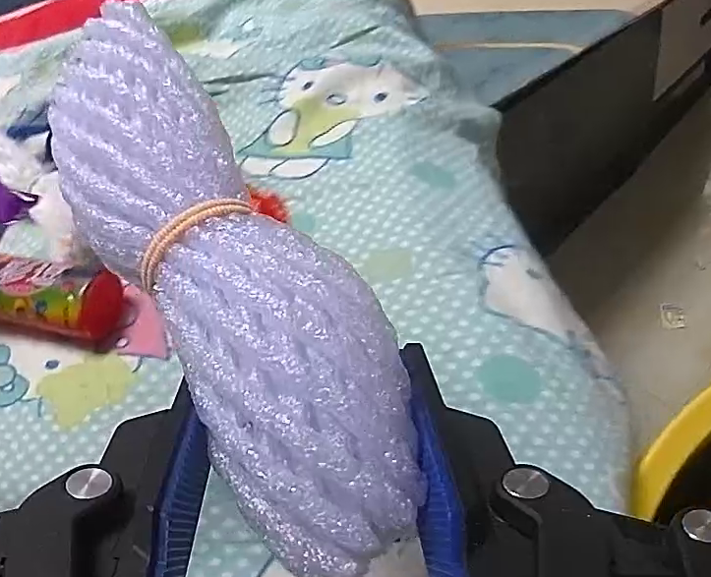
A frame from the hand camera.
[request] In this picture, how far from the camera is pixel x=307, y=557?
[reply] 0.091 meters
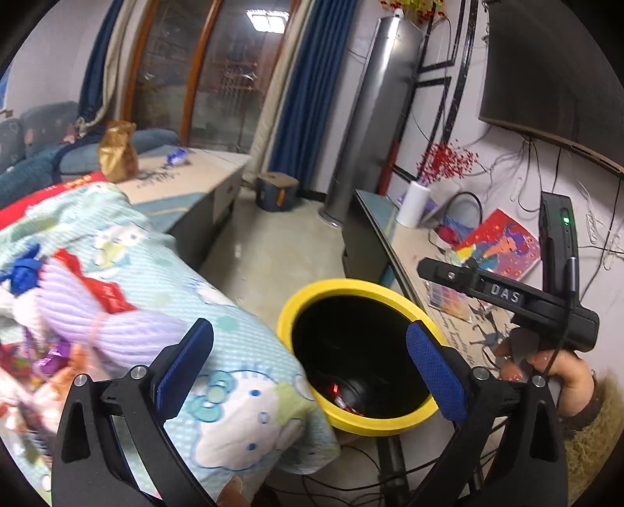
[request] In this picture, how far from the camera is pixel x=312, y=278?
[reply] 1.243 meters
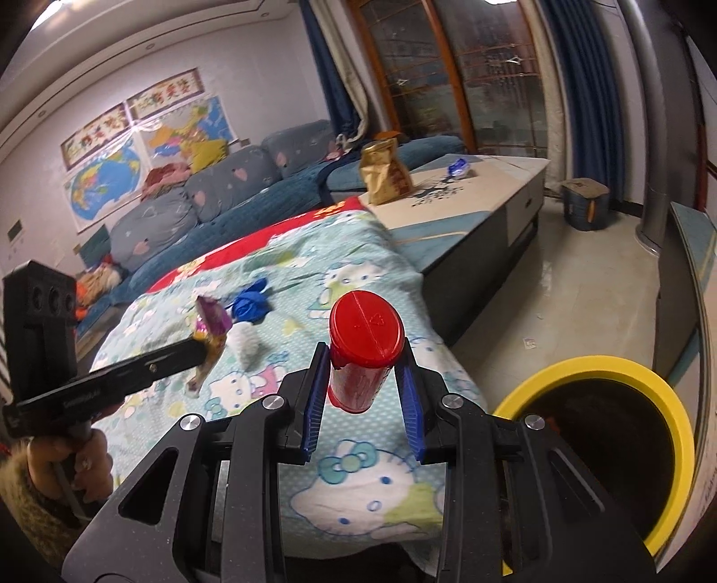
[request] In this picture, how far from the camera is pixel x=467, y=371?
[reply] 0.829 meters
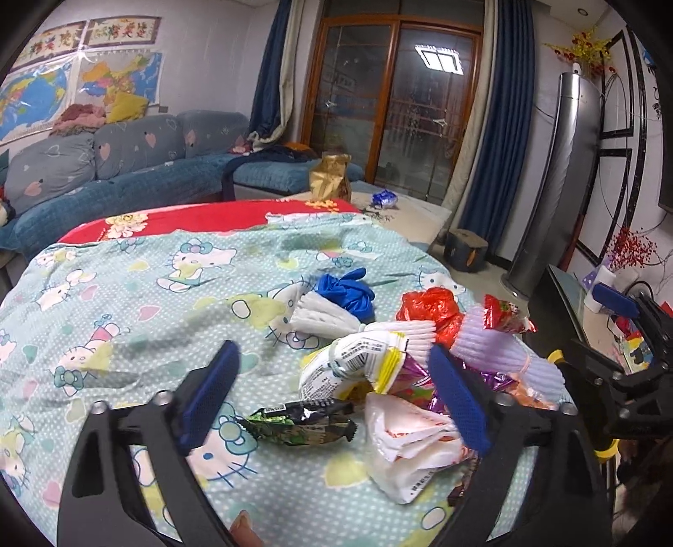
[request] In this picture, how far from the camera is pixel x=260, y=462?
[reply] 0.141 meters
